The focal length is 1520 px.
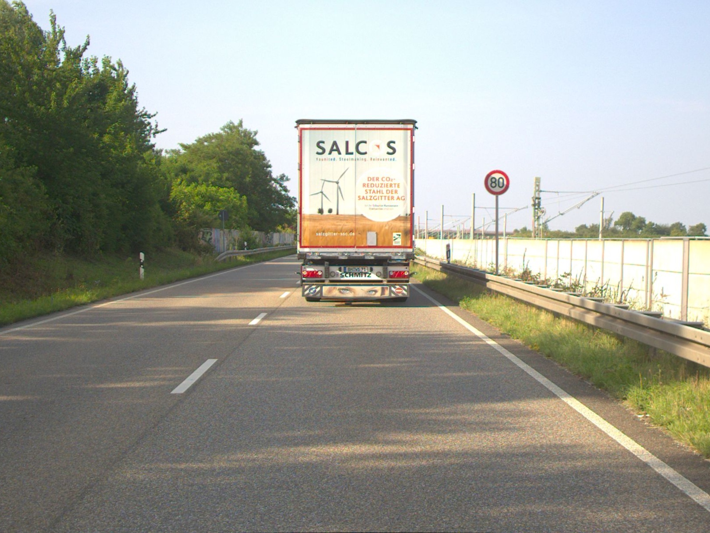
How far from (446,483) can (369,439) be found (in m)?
2.10

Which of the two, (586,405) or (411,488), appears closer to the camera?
(411,488)

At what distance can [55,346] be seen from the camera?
2126cm

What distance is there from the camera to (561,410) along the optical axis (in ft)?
45.5

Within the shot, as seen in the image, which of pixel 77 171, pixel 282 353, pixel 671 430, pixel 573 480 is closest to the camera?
pixel 573 480

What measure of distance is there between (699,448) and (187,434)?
3.89 metres

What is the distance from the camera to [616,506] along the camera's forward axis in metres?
8.91

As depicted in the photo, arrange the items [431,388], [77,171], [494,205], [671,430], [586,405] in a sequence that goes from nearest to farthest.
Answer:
[671,430] < [586,405] < [431,388] < [494,205] < [77,171]

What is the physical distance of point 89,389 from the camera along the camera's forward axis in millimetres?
15208

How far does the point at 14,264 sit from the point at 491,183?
562 inches

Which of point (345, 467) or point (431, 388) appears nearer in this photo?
point (345, 467)

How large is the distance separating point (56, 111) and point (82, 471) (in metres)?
44.6

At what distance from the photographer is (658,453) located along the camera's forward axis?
437 inches

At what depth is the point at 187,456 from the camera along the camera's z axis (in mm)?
10574

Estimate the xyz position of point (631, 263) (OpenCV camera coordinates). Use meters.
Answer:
(12.17, -0.13, 66.83)

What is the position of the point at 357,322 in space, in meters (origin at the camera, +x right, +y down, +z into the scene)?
(0.06, 1.04, 28.41)

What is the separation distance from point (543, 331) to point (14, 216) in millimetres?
17641

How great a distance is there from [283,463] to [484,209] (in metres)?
25.1

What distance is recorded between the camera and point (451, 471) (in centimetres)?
1013

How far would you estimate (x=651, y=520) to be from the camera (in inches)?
333

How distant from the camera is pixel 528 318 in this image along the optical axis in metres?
27.9

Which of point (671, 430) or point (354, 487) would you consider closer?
point (354, 487)

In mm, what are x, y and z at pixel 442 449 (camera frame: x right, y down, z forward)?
(646, 1344, 11227)
